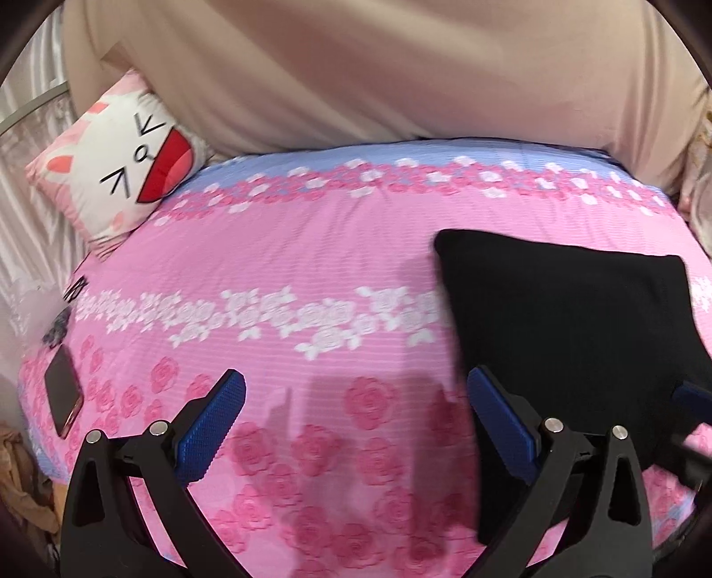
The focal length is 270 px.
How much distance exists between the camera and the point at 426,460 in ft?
0.469

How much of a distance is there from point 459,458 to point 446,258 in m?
0.170

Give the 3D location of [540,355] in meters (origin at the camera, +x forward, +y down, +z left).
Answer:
(0.159, 0.048, -0.133)

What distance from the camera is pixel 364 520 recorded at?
0.394 feet

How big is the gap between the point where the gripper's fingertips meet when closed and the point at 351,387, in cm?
6.5

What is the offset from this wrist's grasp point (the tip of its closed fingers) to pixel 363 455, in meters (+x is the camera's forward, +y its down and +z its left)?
(0.021, 0.070, -0.006)

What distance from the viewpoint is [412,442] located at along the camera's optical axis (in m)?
0.152

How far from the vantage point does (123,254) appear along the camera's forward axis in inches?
14.79

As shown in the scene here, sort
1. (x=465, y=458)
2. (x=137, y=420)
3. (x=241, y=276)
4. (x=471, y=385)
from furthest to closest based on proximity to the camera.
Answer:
(x=241, y=276)
(x=137, y=420)
(x=465, y=458)
(x=471, y=385)

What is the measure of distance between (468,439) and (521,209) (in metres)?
0.299

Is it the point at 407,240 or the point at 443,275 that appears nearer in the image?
the point at 443,275

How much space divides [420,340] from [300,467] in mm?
127

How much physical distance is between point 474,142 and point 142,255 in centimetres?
63.6

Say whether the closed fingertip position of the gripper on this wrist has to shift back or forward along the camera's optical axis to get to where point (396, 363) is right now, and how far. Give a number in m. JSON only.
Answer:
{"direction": "forward", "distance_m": 0.063}

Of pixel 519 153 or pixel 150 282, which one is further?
pixel 519 153

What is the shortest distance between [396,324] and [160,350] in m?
0.233

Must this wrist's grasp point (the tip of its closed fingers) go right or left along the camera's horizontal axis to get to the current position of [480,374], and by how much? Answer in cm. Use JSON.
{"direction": "right", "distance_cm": 5.4}

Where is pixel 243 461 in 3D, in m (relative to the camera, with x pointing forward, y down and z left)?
(0.152, 0.119, 0.077)

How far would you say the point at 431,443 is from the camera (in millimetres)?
150

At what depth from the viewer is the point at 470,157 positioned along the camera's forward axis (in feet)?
1.370

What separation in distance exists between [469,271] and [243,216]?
313mm

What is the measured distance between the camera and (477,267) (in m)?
0.221

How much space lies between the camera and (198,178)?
1.739 feet

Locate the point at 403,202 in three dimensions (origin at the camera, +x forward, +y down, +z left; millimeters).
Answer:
(336, -111, -64)

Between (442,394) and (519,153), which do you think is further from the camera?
(519,153)

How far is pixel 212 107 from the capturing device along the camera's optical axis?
16.29 inches

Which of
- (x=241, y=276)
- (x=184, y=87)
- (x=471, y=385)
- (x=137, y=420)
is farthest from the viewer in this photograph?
(x=184, y=87)
